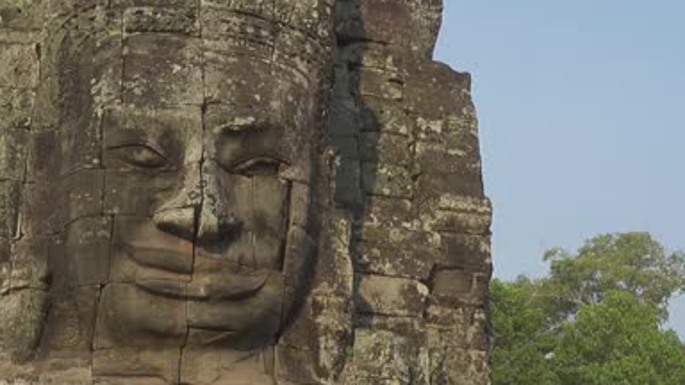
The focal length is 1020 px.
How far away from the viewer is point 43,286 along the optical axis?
498 cm

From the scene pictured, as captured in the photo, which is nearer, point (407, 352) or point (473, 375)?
point (407, 352)

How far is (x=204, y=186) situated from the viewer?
15.5ft

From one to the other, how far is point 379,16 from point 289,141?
291cm

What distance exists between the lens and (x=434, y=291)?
7434 millimetres

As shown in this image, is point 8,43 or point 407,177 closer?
point 8,43

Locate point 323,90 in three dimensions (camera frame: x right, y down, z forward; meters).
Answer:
(-0.10, -0.55, 5.48)

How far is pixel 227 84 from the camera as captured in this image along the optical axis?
4966 millimetres

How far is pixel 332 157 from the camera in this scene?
5533 mm

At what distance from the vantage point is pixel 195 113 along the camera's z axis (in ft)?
16.0

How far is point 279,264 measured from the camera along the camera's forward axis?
4.97 meters

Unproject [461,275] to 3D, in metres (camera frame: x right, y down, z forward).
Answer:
(0.88, 0.61, 7.54)

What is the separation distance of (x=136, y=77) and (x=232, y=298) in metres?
1.14

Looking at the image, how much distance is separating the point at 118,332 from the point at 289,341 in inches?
34.2

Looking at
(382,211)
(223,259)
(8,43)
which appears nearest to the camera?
(223,259)

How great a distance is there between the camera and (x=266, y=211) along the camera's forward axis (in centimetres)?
497

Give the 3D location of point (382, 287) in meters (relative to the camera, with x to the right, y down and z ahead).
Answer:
(0.26, 0.62, 6.62)

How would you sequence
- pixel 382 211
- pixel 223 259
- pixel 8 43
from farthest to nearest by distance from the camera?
pixel 382 211
pixel 8 43
pixel 223 259

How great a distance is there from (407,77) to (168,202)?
3.25 m

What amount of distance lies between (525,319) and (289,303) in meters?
25.1

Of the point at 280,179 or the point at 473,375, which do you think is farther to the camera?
the point at 473,375

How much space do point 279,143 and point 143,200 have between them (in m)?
0.71

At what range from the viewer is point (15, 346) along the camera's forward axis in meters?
4.93
